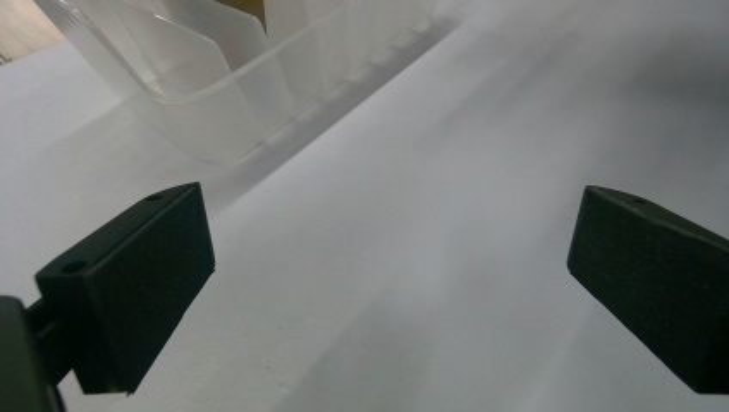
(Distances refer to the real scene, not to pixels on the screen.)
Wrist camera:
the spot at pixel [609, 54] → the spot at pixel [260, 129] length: 23 cm
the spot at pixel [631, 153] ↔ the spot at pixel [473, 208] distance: 9 cm
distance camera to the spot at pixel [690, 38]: 25 cm
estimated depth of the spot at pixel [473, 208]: 18 cm
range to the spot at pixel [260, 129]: 21 cm
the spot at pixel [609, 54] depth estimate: 24 cm
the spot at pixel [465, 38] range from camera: 27 cm
